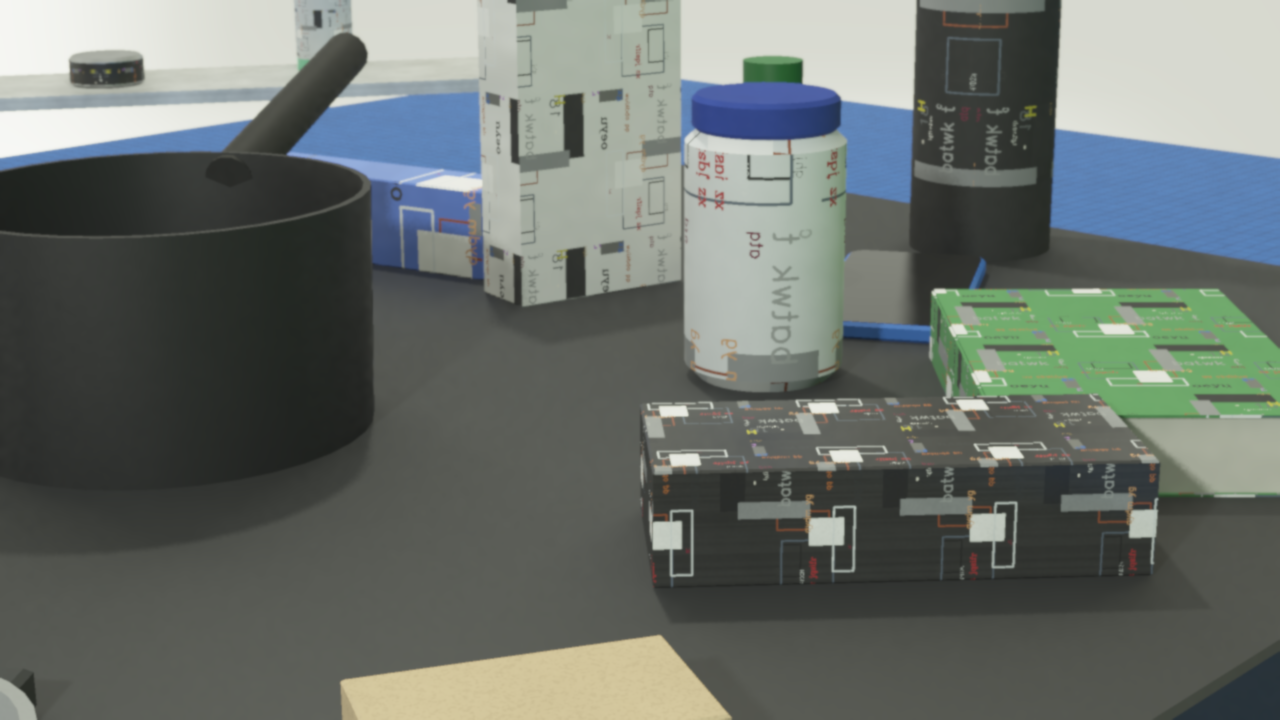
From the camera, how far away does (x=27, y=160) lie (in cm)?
543.4

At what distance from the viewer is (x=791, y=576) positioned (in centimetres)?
67.0

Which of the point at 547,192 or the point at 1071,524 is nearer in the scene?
the point at 1071,524

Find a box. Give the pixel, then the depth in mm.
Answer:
(894, 490), 664 mm

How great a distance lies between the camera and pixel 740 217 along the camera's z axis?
2.793 ft

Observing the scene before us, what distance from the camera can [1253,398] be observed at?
2.492ft

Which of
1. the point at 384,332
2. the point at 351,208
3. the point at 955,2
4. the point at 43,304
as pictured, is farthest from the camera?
the point at 955,2

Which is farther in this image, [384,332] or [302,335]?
[384,332]

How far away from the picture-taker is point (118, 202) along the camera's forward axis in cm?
89.2

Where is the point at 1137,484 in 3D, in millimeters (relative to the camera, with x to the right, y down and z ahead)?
(160, 40, 668)

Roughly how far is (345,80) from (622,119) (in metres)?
0.136

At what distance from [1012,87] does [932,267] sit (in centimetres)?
10.7

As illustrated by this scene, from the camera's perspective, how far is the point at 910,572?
672 millimetres

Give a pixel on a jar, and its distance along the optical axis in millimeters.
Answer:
[764, 235], 852 millimeters

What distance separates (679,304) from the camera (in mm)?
1018

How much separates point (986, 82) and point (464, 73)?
1478 millimetres

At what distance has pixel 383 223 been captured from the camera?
42.99 inches

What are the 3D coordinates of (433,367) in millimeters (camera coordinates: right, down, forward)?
(-91, 3, 915)

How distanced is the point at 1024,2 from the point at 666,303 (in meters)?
0.245
